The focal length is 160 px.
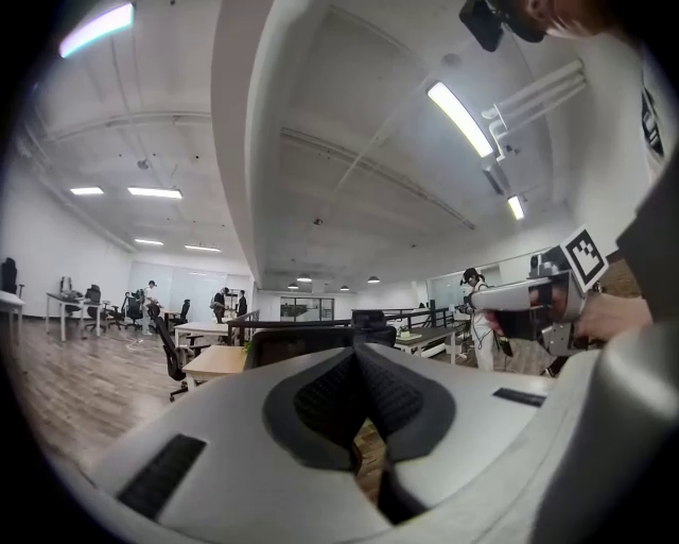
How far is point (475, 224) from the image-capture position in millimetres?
3878

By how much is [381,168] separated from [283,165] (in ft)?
5.146

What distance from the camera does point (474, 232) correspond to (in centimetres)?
417.8

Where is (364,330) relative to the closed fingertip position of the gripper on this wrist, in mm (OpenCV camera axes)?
(150, 490, 1236)

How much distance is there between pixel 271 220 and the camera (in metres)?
3.733

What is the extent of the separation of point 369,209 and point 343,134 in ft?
6.595

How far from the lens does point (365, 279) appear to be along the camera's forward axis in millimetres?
6346

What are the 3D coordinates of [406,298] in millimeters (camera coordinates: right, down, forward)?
(2115, 1012, 5359)

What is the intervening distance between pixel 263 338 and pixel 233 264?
5764 mm

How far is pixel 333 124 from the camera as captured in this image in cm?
154.6

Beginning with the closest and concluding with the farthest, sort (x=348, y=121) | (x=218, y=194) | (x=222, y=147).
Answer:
(x=222, y=147)
(x=348, y=121)
(x=218, y=194)

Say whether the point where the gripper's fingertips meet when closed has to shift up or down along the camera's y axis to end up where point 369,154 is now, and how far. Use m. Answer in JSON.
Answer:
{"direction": "up", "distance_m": 1.710}

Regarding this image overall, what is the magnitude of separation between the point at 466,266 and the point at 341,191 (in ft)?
14.093

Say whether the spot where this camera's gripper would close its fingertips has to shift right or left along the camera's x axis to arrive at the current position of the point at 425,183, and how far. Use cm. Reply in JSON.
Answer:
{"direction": "right", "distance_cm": 144.2}

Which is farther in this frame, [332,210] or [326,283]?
[326,283]

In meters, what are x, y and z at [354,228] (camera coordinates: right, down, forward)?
(0.238, -1.134, 4.420)

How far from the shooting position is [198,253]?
14.005 ft

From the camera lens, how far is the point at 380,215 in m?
3.786

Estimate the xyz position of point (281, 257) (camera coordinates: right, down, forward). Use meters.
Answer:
(-2.474, -0.441, 5.850)

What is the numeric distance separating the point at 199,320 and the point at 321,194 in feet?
17.279

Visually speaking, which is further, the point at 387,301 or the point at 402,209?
the point at 387,301

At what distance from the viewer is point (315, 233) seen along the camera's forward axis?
453.3 centimetres

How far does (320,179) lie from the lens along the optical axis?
262.2 cm

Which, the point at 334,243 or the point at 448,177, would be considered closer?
the point at 448,177

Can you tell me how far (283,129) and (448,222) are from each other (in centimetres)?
451.9

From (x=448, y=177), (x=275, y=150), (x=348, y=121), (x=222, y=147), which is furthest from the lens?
(x=448, y=177)

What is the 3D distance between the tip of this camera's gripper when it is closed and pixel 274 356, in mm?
363
